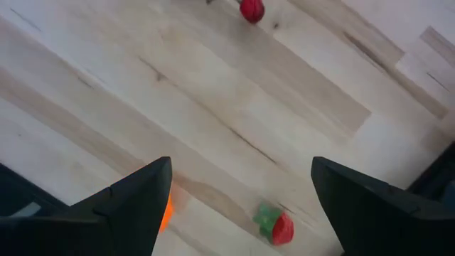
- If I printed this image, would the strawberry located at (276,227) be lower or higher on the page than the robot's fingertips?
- Lower.
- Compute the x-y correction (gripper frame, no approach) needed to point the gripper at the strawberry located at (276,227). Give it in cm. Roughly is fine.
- Right: 4 cm, down: 11 cm.
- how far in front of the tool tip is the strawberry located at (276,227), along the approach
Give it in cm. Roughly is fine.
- 8 cm.
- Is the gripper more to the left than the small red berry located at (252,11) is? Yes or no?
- Yes.
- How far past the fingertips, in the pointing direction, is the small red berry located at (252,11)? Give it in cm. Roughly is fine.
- 12 cm.
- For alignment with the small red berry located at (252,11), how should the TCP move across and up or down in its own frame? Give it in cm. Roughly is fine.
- Right: 1 cm, up: 8 cm.
